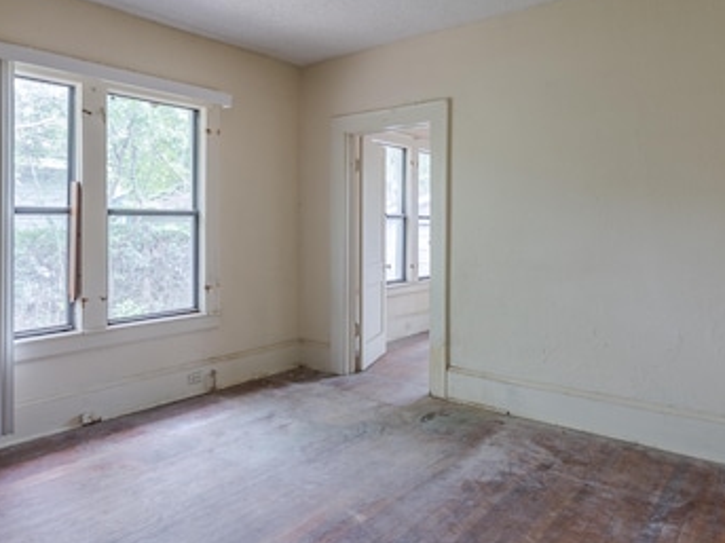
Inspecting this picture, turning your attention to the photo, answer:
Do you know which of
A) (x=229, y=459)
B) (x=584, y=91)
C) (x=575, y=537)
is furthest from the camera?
(x=584, y=91)

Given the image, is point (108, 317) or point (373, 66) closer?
point (108, 317)

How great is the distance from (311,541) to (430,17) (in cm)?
324

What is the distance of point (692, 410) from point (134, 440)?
10.3 ft

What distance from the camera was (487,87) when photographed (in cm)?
382

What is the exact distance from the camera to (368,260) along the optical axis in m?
4.86

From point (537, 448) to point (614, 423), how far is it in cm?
54

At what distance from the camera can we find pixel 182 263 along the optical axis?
156 inches

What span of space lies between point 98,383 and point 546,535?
2.63 m

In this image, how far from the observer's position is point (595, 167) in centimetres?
350

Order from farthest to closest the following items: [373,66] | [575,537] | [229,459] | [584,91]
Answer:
[373,66] > [584,91] > [229,459] > [575,537]

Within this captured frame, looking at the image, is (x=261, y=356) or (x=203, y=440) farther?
(x=261, y=356)

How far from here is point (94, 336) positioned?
331cm

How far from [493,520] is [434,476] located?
0.44 m

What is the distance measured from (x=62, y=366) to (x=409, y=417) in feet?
7.29

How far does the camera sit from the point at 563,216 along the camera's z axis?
3.62 meters

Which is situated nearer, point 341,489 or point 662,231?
point 341,489

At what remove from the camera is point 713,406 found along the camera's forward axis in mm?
3268

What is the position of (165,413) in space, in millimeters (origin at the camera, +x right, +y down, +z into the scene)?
(-1346, 944, 3618)

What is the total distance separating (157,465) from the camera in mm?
2831

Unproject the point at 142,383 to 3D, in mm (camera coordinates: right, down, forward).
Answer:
(-1528, 760, 3645)

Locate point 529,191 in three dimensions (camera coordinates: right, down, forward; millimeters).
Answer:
(1060, -545, 3724)

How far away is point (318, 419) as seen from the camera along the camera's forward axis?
3.63 m
